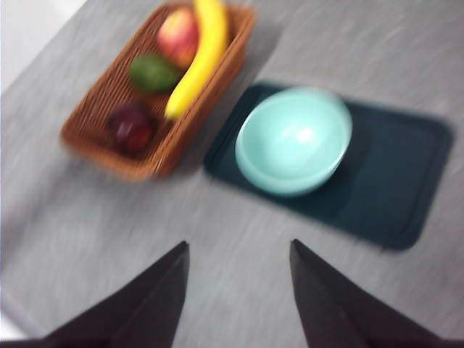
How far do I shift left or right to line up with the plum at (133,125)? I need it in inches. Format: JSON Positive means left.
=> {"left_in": 5.6}
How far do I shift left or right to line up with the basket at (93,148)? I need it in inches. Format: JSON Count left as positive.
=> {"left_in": 7.9}
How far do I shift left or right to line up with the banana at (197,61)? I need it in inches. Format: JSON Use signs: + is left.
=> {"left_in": 2.2}
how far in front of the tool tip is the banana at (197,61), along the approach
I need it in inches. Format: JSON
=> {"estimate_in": 15.1}
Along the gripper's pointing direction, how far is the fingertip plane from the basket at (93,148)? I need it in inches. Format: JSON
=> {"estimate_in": 13.1}
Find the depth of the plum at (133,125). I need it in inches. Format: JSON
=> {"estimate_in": 17.4}
